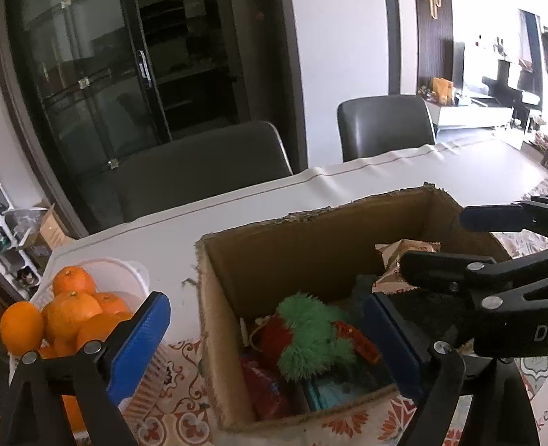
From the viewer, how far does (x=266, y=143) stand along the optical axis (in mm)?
515

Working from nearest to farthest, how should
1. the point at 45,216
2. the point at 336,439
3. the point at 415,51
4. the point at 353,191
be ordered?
the point at 336,439 → the point at 353,191 → the point at 45,216 → the point at 415,51

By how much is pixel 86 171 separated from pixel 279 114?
1223mm

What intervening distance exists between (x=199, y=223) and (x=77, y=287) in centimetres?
24.8

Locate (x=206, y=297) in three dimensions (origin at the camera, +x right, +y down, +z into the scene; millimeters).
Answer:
(-44, 49, 160)

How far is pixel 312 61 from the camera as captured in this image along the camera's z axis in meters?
1.128

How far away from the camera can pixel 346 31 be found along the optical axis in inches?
41.37

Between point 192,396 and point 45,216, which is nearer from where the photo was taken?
point 192,396

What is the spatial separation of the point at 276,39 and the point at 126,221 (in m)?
1.204

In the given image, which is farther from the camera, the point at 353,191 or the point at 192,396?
the point at 353,191

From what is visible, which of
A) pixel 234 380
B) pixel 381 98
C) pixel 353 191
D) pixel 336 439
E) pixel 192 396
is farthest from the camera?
pixel 381 98

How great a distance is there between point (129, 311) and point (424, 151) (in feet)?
2.363

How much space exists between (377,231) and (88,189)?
161.0 cm

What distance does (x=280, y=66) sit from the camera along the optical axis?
1222 millimetres

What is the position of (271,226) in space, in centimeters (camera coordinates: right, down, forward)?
(-0.2, 0.3, 20.6)

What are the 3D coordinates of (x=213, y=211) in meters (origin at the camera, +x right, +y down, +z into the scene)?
(-0.115, -0.023, 0.480)

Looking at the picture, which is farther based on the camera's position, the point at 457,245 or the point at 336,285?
the point at 336,285

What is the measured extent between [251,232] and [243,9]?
1435mm

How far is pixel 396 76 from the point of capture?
2419mm

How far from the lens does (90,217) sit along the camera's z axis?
136.6 centimetres

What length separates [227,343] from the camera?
0.181 m

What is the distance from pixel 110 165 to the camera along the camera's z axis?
122.9 cm

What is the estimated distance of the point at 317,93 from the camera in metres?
1.250
